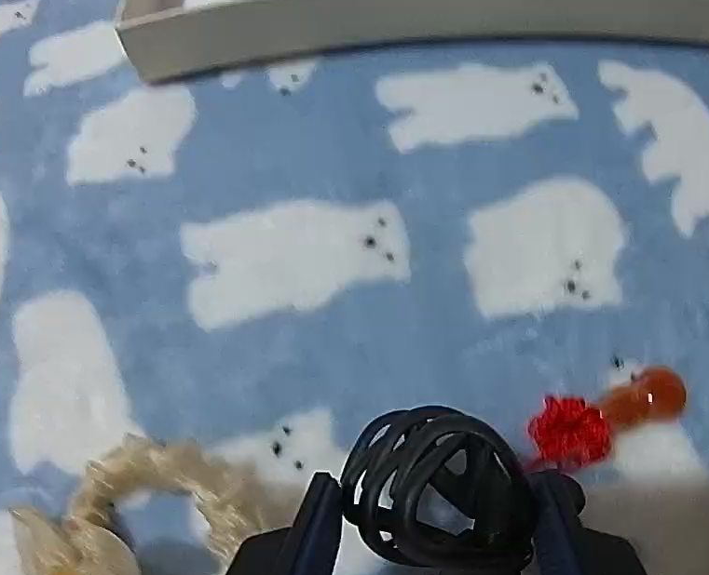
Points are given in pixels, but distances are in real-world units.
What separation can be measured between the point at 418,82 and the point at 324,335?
0.359ft

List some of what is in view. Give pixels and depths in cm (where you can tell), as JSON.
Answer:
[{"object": "red knot", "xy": [571, 432], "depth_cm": 15.1}, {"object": "white tray", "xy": [472, 24], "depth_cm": 21.7}, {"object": "polar-bear blanket", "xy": [286, 145], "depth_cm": 20.8}, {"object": "beige rope bracelet", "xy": [133, 481]}]

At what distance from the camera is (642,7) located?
205 millimetres

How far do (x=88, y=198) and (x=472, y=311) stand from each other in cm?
15.0

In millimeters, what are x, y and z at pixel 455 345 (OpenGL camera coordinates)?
(30, -18, -172)

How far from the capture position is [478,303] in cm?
17.7

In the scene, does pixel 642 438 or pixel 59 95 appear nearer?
pixel 642 438

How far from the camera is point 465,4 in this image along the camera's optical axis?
0.677 feet

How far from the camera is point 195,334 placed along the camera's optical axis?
0.589ft

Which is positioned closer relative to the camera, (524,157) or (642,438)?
(642,438)

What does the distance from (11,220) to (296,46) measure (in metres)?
0.135

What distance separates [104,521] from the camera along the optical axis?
0.507 ft

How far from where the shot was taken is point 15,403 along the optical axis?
17.4 centimetres

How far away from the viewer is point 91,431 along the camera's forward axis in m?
0.169

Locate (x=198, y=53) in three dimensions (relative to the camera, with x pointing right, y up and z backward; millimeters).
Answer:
(-65, 96, -215)

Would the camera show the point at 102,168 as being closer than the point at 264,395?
No

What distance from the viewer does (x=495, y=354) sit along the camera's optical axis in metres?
0.170

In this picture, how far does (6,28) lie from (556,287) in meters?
0.316
